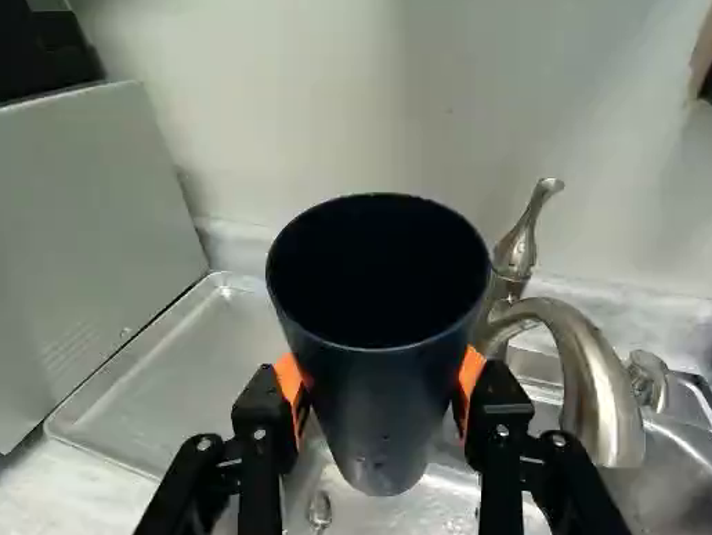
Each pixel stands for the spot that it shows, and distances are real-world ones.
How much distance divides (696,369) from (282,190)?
677mm

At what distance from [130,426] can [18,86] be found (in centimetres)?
37.5

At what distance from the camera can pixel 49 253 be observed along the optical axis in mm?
364

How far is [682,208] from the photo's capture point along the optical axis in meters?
0.38

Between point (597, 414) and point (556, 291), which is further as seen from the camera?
point (556, 291)

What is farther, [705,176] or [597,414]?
[705,176]

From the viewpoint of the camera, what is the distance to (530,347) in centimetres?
47.7

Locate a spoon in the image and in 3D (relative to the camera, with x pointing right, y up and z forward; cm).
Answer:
[320, 514], at (-5.4, -37.3, 47.7)

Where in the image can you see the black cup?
(382, 358)

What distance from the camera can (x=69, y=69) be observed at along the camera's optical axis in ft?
1.27

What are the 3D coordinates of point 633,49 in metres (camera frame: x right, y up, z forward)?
(0.279, 0.220, 0.321)

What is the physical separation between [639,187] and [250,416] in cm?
48.9

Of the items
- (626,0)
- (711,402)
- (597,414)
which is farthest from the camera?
(711,402)

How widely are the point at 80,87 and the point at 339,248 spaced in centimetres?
41.6

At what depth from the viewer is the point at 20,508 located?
12.77 inches

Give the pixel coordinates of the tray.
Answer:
(163, 378)

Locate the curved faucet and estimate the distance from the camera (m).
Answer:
(593, 372), 0.210 m

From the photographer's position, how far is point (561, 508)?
98 mm

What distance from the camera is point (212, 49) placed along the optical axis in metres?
0.46

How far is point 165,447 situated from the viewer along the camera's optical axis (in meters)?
0.37

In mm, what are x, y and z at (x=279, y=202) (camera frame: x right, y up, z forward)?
(-124, 105, 558)
